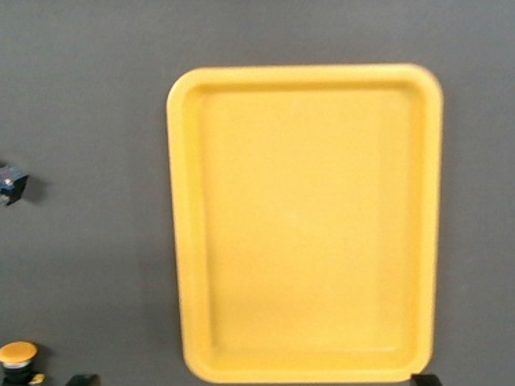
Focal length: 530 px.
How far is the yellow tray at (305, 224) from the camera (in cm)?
56.0
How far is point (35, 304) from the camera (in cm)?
59.6
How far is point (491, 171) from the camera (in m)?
0.54
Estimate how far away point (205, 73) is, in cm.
50.5
